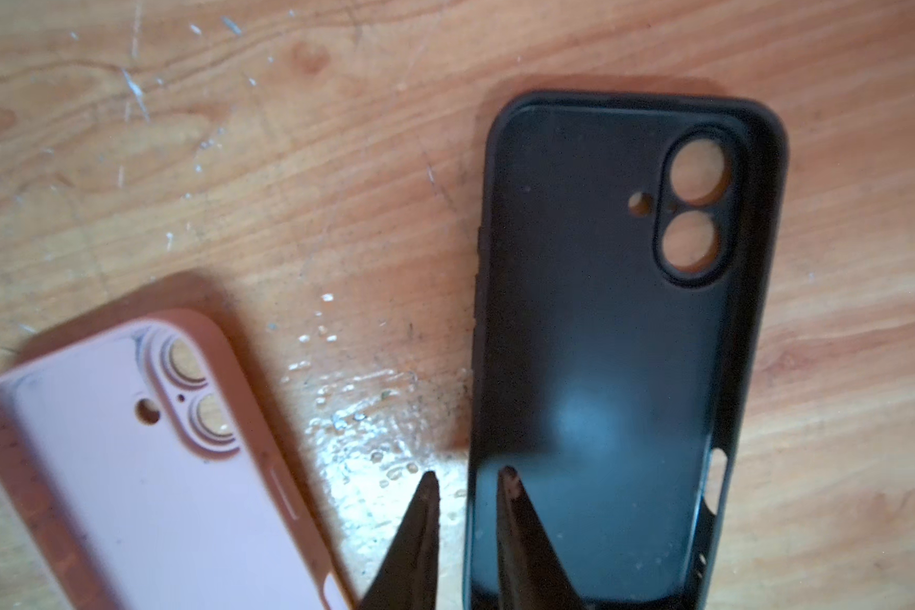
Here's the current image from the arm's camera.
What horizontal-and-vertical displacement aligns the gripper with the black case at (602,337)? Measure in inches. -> right: 1.5 in and up: 1.2 in
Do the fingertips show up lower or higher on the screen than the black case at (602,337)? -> lower
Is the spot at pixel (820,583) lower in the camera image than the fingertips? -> yes
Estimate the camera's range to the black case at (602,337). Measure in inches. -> 4.1 in
